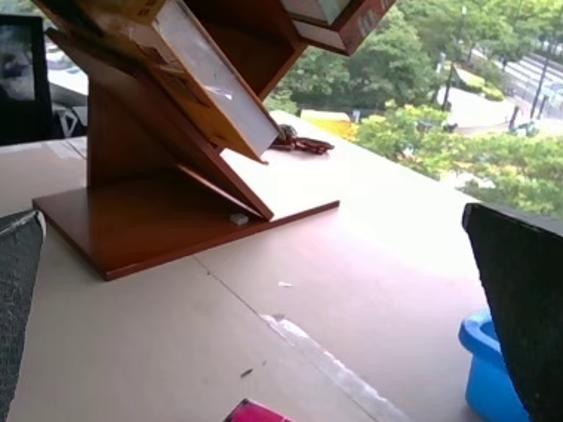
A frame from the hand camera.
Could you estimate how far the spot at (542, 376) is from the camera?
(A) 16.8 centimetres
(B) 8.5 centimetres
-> (B)
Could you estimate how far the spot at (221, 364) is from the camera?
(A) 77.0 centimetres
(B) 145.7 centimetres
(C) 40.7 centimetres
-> (C)
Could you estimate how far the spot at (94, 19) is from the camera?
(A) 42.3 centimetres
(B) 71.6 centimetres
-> (A)
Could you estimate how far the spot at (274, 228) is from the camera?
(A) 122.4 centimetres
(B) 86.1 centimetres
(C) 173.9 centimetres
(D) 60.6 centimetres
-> (D)
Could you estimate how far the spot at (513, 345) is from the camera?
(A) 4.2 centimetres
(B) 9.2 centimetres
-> (B)
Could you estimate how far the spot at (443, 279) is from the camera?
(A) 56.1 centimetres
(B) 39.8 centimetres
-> (A)
